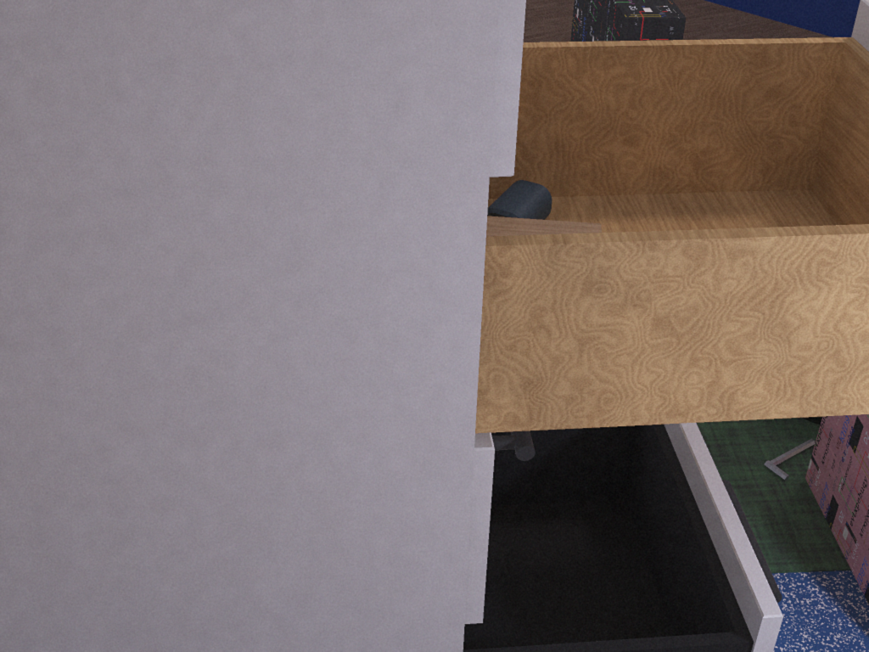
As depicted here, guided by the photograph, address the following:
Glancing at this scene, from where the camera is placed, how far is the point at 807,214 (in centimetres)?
70.6

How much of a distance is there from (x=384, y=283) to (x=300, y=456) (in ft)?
0.329

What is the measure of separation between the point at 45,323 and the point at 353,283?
4.98 inches

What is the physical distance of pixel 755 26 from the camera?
395.3 cm

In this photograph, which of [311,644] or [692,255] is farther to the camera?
[311,644]

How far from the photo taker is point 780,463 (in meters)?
0.931

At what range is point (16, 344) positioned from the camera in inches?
18.21

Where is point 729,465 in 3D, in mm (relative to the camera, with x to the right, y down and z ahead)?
(244, 115, 928)

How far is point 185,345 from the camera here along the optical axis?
0.471m

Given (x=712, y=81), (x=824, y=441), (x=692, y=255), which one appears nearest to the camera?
(x=692, y=255)

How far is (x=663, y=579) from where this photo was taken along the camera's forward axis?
78.9 cm

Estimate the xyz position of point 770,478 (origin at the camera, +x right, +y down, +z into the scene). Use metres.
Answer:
(0.275, 0.124, 0.916)

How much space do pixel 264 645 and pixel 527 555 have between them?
290mm

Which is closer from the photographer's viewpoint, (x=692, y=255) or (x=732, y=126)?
(x=692, y=255)

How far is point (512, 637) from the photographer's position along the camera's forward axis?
2.513 ft

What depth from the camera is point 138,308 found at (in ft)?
1.505

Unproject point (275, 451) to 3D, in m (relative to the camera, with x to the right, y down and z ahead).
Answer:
(-0.072, 0.057, 0.510)

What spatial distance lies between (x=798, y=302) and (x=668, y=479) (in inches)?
11.27

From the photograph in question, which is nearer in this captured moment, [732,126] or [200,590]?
[200,590]

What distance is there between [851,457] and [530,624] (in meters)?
0.271

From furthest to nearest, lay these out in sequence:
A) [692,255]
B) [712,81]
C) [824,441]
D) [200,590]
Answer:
[824,441]
[712,81]
[200,590]
[692,255]

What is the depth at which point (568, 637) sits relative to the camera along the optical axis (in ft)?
2.515

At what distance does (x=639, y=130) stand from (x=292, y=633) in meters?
0.364
